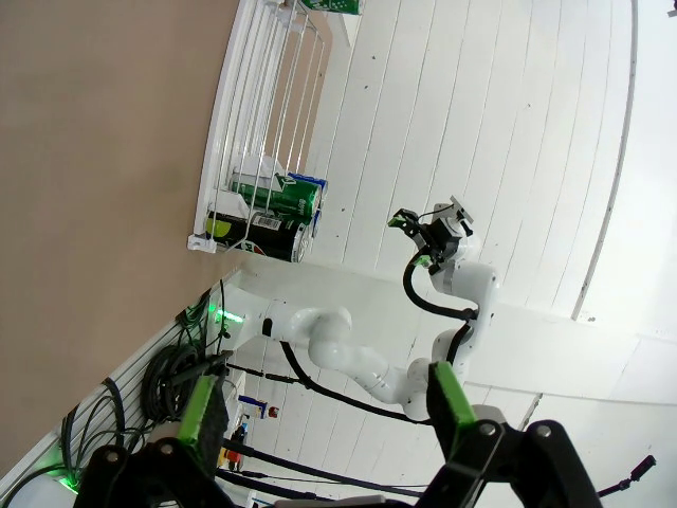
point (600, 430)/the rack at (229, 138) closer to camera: The rack at (229, 138).
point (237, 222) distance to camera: 0.5 m.
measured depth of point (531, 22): 1.7 m.
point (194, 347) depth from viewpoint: 0.9 m.
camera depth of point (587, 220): 2.0 m.
